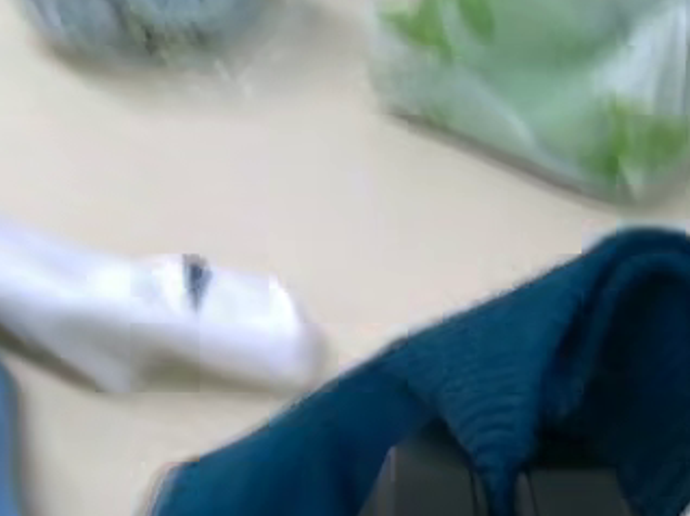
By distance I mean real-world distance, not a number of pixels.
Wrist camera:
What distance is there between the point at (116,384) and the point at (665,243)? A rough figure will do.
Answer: Around 205 millimeters
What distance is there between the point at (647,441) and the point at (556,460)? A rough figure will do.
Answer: Around 25 millimeters
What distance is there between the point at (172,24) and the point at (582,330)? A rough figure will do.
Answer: Around 365 millimeters
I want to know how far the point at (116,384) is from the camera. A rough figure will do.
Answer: Around 261 millimeters
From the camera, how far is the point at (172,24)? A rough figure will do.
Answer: Around 417 millimeters
